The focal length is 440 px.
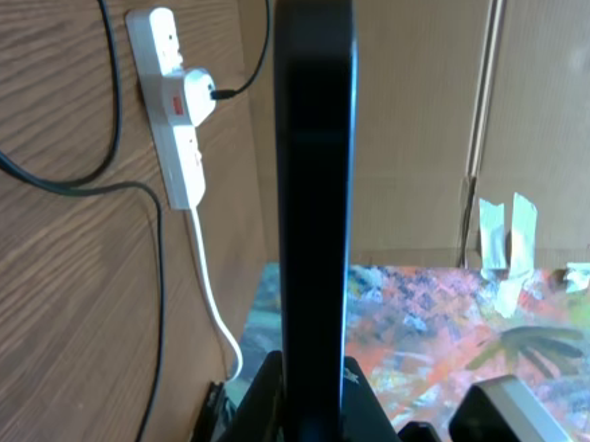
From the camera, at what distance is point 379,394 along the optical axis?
1224mm

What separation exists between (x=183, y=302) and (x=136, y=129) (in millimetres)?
217

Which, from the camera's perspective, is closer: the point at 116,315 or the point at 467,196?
the point at 116,315

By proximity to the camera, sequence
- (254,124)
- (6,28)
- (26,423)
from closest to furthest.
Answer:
1. (6,28)
2. (26,423)
3. (254,124)

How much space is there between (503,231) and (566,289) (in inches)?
8.88

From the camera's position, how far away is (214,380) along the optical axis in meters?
0.647

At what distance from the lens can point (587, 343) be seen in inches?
40.23

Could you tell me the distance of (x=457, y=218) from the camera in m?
0.906

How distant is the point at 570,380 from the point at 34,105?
4.235 feet

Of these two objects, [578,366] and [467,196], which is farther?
[578,366]

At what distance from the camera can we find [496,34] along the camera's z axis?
2.387ft

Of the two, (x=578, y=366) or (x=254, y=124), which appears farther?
(x=578, y=366)

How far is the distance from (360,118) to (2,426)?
71.4 centimetres

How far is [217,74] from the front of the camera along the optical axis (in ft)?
2.101

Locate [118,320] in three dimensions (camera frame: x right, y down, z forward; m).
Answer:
(-0.154, 0.088, 0.393)

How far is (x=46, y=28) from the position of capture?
0.981 feet

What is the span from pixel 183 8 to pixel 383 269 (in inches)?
27.42

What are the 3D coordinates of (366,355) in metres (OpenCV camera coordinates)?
(0.191, 0.357, 1.153)

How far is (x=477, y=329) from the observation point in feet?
3.458

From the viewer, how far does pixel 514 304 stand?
1.000 m

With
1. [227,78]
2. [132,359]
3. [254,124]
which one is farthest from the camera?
[254,124]

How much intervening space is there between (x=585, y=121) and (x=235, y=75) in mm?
638

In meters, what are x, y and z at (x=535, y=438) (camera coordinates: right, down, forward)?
(0.098, 0.089, 0.171)
